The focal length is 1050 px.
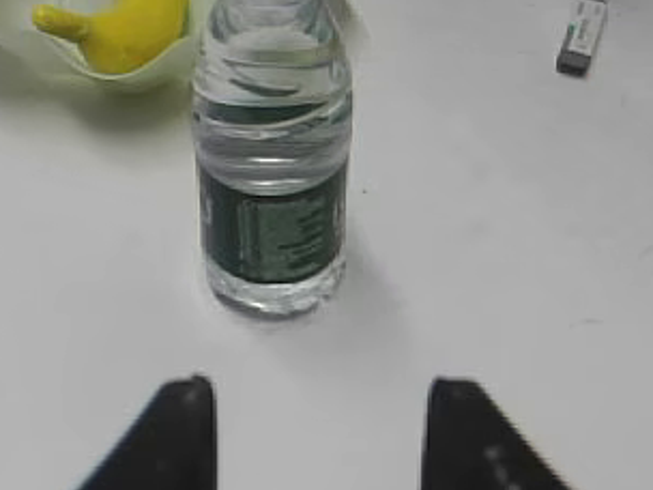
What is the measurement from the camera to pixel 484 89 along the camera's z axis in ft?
1.71

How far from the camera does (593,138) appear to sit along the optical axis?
50.3 centimetres

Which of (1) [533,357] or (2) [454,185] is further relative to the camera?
(2) [454,185]

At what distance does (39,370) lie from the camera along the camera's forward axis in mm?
411

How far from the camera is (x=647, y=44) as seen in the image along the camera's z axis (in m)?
0.55

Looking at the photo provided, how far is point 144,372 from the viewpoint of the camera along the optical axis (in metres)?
0.41

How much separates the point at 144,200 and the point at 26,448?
125 millimetres

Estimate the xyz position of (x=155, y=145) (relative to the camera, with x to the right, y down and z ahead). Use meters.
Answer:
(-0.080, -0.047, 0.490)

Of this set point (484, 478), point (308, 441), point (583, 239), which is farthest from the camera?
point (583, 239)

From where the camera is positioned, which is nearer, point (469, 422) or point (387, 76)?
point (469, 422)

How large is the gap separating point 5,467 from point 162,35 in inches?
8.18

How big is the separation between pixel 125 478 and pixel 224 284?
1.058 ft

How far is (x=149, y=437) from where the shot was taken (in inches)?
4.00

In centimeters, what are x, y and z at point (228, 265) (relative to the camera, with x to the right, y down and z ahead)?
(-3.7, 0.8, 40.1)

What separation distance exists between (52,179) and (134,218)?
45 millimetres

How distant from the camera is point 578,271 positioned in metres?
0.45

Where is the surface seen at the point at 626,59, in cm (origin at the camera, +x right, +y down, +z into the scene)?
(15.3, -9.5, 54.2)

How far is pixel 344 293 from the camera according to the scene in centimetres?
43.9

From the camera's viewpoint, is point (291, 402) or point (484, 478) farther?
point (291, 402)

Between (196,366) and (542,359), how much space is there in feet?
0.45

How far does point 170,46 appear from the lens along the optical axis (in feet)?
1.53

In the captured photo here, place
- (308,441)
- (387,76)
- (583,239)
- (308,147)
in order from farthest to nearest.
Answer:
1. (387,76)
2. (583,239)
3. (308,441)
4. (308,147)

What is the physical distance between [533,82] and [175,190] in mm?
189
